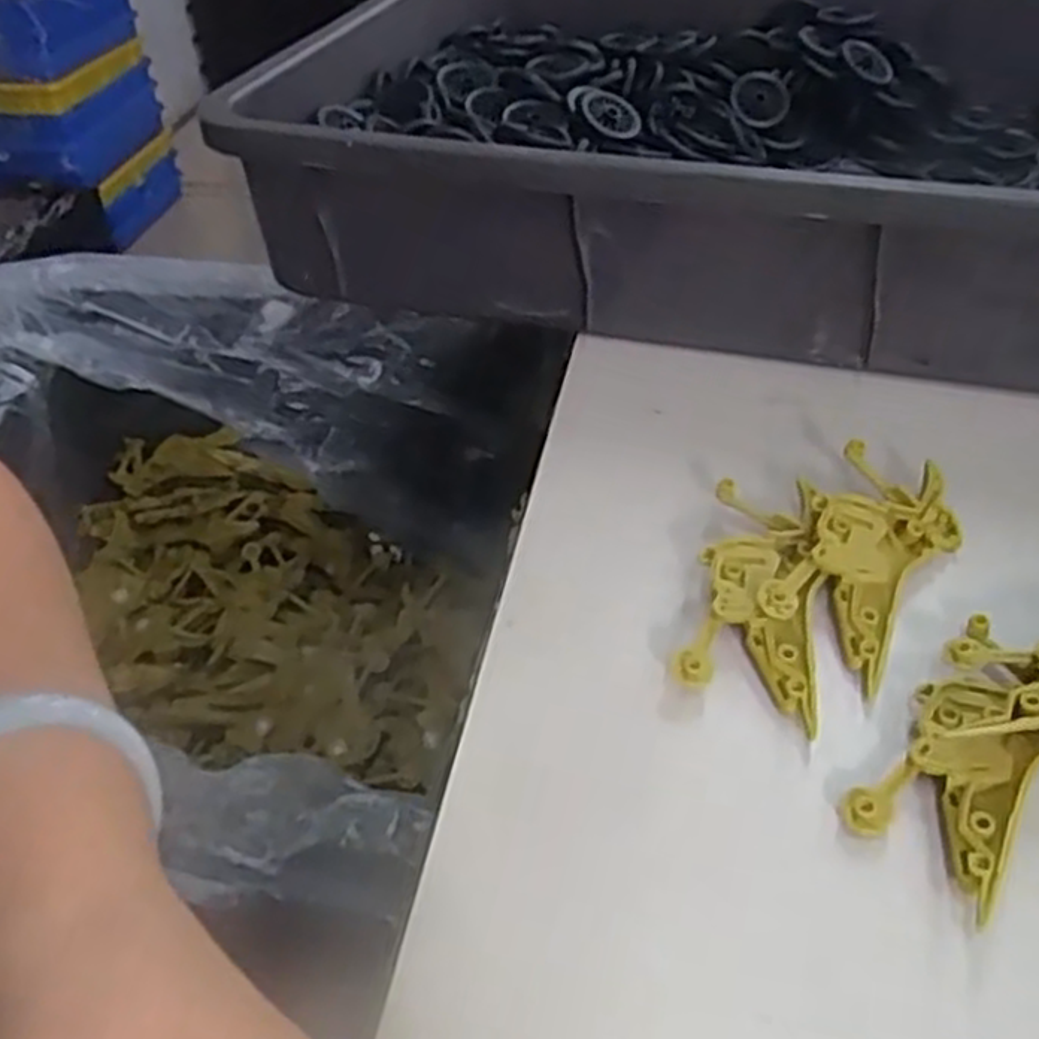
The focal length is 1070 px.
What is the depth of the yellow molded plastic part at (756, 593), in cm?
36.8
